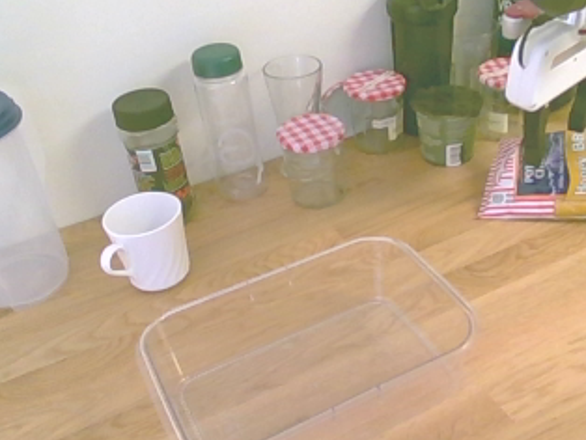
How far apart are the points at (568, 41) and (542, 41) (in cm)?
4.1
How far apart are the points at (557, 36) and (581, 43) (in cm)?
5.9
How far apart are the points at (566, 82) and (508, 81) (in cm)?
7.3
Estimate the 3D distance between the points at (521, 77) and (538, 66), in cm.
2.1
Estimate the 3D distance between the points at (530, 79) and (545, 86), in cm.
2.9
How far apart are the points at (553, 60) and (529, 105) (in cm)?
5.1
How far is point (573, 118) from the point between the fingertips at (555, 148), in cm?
4.6
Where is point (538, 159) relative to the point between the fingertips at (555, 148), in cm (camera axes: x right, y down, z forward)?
-2.9, 1.7, -3.7
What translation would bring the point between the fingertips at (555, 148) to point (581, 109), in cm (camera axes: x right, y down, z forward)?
3.0, -4.6, -0.4
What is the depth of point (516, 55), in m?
0.739
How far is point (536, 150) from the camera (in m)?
0.837
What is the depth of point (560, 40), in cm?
73.6
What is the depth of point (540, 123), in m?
0.806
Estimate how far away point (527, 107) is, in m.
0.756
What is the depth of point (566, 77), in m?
0.780
